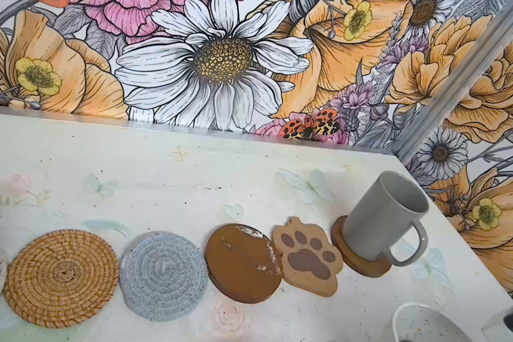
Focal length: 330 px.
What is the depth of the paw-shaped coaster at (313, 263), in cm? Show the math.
Actual span ≈ 11.1 cm
Opposite edges: (274, 244), (342, 268)
Span in pixels = √((342 - 274)² + (268 - 244)²) = 72 px
Distance from the camera = focal length · actual span / span in pixels = 330 · 11.1 / 72 = 50.9 cm
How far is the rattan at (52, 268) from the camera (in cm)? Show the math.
Actual span ≈ 10.6 cm
Opposite edges: (28, 244), (96, 312)
Span in pixels = √((96 - 28)² + (312 - 244)²) = 96 px
Distance from the camera = focal length · actual span / span in pixels = 330 · 10.6 / 96 = 36.4 cm
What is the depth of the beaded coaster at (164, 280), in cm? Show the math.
Actual span ≈ 10.6 cm
Opposite edges: (164, 232), (164, 320)
Span in pixels = 320 - 232 = 88 px
Distance from the camera = focal length · actual span / span in pixels = 330 · 10.6 / 88 = 39.8 cm
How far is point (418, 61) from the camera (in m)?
0.73
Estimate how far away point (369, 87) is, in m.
0.74
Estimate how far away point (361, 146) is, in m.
0.87
